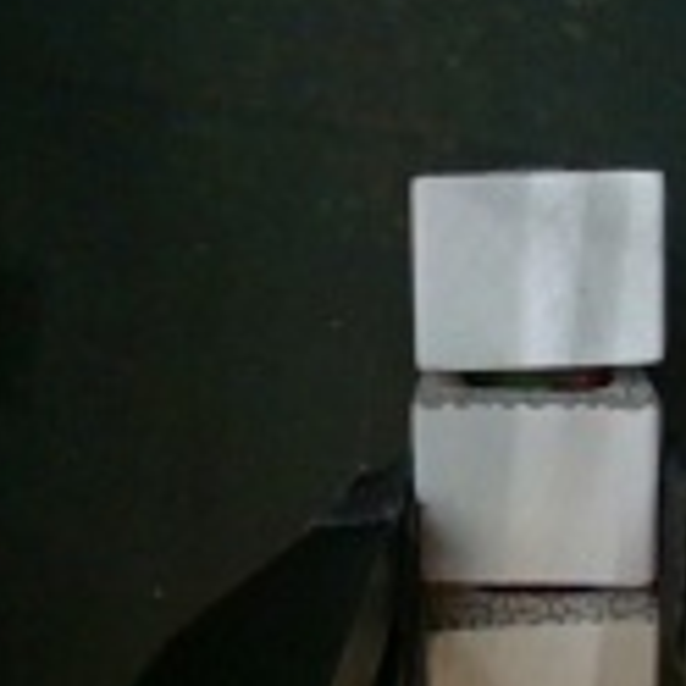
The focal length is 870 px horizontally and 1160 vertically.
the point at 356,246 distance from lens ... 201 millimeters
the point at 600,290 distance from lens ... 116 millimeters
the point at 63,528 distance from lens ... 241 millimeters
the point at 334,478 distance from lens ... 208 millimeters
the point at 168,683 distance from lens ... 83 millimeters
